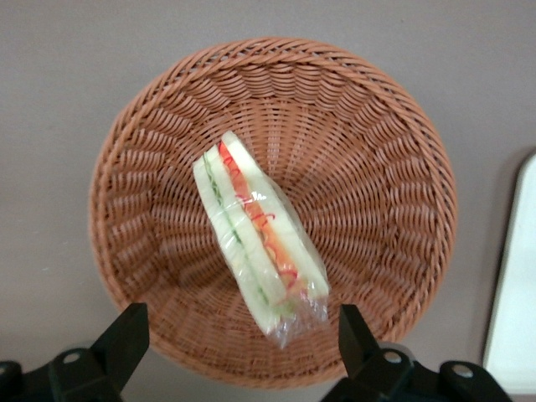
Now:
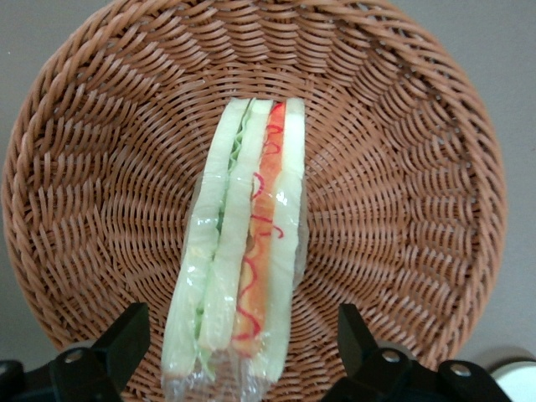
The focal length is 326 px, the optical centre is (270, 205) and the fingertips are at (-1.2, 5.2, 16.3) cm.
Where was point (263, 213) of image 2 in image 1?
[256, 213]
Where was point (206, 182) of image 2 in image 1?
[214, 222]
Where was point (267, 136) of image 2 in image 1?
[228, 168]
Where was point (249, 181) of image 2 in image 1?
[235, 202]
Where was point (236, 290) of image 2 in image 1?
[272, 265]
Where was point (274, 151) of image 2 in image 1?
[236, 173]
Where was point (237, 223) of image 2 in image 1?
[246, 229]
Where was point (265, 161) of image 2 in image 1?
[235, 184]
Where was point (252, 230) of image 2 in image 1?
[257, 227]
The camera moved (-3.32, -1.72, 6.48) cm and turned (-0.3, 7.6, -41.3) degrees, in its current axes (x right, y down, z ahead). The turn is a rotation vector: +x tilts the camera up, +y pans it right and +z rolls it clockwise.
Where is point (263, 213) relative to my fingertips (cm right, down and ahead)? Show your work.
In image 1: (256, 213)
Lens distortion: small
With the camera's turn undone = (256, 213) rotated by (0.3, -7.6, 41.3) degrees = (215, 185)
Disparity in x = 215 - 263 = -48 px
Pixels from centre = 215 - 270 = -55 px
Depth = (focal length * move right - pixels from centre * move ahead) / disparity = (326 * (-3.32) - (-55) * 6.48) / (-48) = (-1082.32 - (-356.4)) / (-48) = -725.92 / (-48) = 15.1 cm
Right of the camera = (x - centre x) * depth / focal length = (263 - 270) * 15.1 / 326 = -0.3 cm
Down from the camera = (y - centre y) * depth / focal length = (213 - 205) * 15.1 / 326 = 0.4 cm
From the fingertips = (right, down, depth) - fingertips = (-0.3, 0.4, 15.1) - (-1.2, 5.2, 16.3) = (0.9, -4.8, -1.2) cm
Would closing now pinch that exact spot? no
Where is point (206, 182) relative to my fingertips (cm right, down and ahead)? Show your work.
In image 1: (214, 222)
Lens distortion: small
With the camera's turn undone = (214, 222) rotated by (0.3, -7.6, 41.3) degrees = (175, 163)
Disparity in x = 175 - 206 = -31 px
Pixels from centre = 175 - 270 = -95 px
Depth = (focal length * move right - pixels from centre * move ahead) / disparity = (326 * (-3.32) - (-95) * 6.48) / (-31) = (-1082.32 - (-615.6)) / (-31) = -466.72 / (-31) = 15.1 cm
Right of the camera = (x - centre x) * depth / focal length = (206 - 270) * 15.1 / 326 = -3.0 cm
Down from the camera = (y - centre y) * depth / focal length = (182 - 205) * 15.1 / 326 = -1.1 cm
From the fingertips = (right, down, depth) - fingertips = (-3.0, -1.1, 15.1) - (-1.2, 5.2, 16.3) = (-1.8, -6.3, -1.2) cm
Would closing now pinch that exact spot? no
